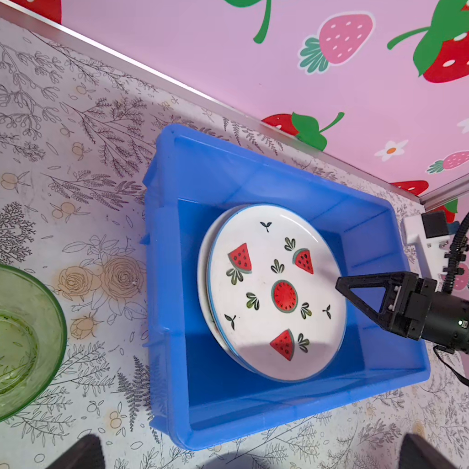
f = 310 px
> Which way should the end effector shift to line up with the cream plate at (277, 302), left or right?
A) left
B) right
B
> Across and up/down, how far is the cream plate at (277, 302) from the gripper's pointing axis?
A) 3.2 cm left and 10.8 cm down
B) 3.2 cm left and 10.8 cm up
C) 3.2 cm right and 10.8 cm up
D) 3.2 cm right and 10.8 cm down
D
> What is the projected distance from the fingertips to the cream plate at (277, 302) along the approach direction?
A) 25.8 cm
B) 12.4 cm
A
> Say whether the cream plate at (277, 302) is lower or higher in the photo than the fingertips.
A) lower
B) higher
B
